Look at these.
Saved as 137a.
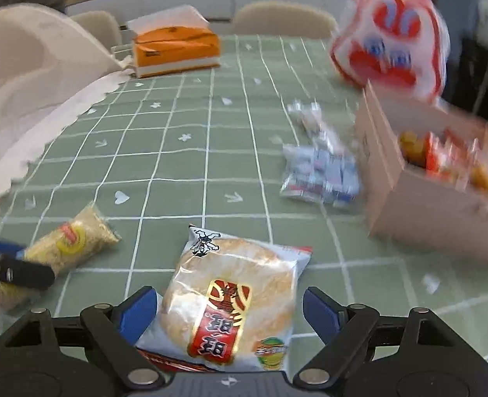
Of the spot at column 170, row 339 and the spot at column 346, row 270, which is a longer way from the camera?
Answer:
I'd go with the spot at column 346, row 270.
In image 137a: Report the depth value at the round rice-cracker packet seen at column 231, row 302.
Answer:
155 mm, roughly.
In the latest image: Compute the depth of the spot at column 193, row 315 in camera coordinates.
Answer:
Around 148 mm.
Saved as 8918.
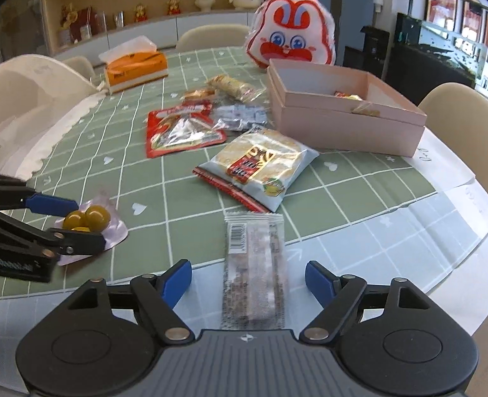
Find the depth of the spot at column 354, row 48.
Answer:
Looks like 1822 mm.
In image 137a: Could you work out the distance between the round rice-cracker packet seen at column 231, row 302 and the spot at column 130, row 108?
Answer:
They're about 333 mm apart.
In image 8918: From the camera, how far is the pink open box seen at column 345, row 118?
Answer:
244 mm from the camera.
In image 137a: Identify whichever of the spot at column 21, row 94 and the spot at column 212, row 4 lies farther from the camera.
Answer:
Probably the spot at column 212, row 4.
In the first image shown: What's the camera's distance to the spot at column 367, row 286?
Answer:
Approximately 189 mm.
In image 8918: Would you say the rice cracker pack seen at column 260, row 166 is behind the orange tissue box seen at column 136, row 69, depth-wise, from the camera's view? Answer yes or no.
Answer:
no
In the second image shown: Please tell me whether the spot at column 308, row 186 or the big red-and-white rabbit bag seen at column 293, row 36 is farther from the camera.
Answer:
The big red-and-white rabbit bag seen at column 293, row 36 is further.
